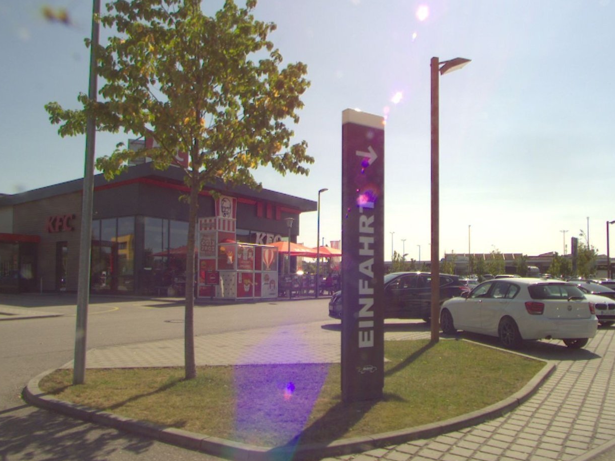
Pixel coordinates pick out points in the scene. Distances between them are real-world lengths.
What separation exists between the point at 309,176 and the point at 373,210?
204 cm

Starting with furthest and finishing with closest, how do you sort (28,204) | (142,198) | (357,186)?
(28,204) → (142,198) → (357,186)

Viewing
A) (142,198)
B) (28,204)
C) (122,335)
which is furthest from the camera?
(28,204)

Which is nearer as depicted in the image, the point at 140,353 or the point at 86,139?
the point at 86,139

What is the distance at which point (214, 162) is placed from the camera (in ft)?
24.1

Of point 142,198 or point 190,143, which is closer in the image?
point 190,143

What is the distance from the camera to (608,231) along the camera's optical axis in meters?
38.7

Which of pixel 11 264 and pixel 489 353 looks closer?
pixel 489 353

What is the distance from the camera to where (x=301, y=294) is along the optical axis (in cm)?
3065

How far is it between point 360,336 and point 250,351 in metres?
4.77

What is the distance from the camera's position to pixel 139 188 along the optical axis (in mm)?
26172

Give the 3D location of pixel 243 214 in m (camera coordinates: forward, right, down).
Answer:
(32.59, -4.15, -0.97)

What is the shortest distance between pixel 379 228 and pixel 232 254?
57.6 ft

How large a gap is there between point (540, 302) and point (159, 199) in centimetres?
2172

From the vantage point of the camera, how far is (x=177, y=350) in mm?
9419

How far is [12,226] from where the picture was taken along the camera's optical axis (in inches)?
1325

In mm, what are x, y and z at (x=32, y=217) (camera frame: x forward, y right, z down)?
(32012, -17482, -753)

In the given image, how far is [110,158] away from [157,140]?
0.71 meters

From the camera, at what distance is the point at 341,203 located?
521 cm

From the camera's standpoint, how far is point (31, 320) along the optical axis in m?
13.9

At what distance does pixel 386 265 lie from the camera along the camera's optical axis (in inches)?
215

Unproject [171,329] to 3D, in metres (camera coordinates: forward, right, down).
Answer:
(12.64, -3.50, 2.46)

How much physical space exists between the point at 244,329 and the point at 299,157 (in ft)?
24.1
